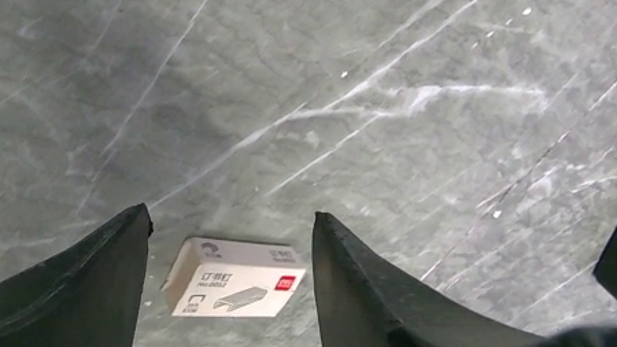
[INFO] the small labelled cardboard box near x=218, y=276 len: 58mm
